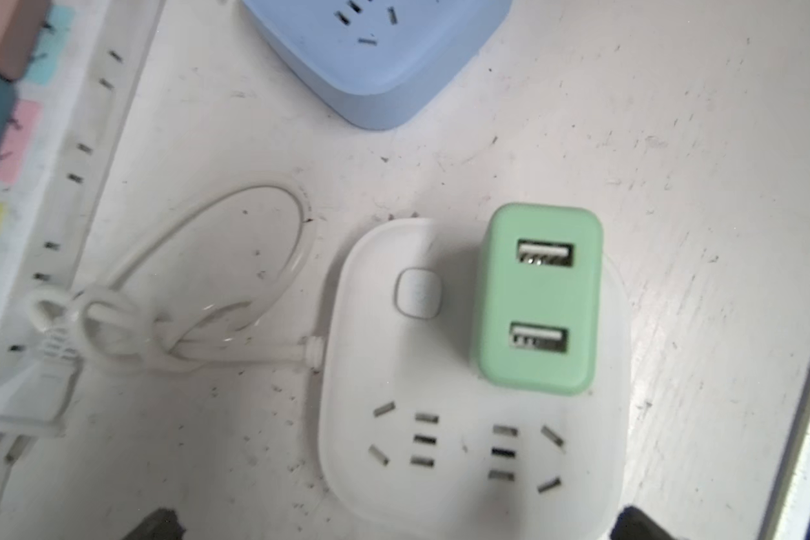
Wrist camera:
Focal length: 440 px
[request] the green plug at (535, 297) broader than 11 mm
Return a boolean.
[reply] True
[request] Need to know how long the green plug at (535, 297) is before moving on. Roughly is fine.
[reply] It comes to about 39 mm.
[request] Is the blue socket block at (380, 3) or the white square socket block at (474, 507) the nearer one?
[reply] Pretty sure it's the white square socket block.
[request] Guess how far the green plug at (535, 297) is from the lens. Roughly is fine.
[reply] It's roughly 98 mm from the lens.
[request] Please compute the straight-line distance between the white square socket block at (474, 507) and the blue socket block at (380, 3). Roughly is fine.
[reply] ~170 mm
